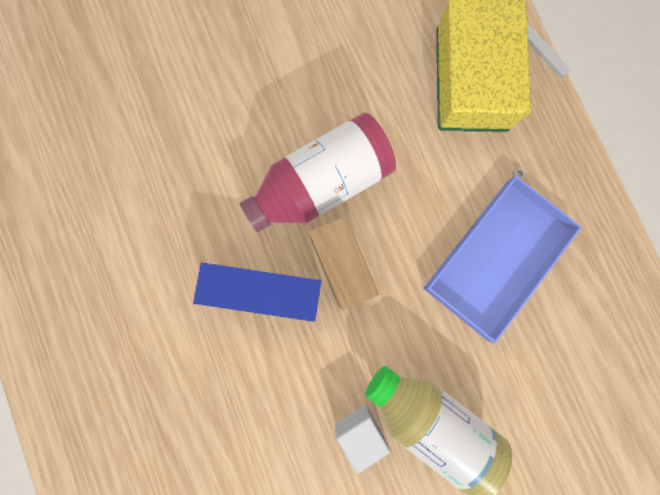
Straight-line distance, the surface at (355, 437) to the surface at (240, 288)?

15.3 cm

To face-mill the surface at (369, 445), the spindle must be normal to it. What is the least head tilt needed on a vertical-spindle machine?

0°

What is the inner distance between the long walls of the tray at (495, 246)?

7.3 cm

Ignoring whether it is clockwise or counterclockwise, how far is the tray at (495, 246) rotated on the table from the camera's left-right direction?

51°

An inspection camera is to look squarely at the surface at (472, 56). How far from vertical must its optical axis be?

0°

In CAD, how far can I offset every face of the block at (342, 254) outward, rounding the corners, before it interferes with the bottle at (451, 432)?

5.9 cm

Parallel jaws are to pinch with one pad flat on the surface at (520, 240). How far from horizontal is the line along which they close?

90°

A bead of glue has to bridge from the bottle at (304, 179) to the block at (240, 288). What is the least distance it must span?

3.3 cm

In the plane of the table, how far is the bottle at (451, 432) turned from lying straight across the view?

37°

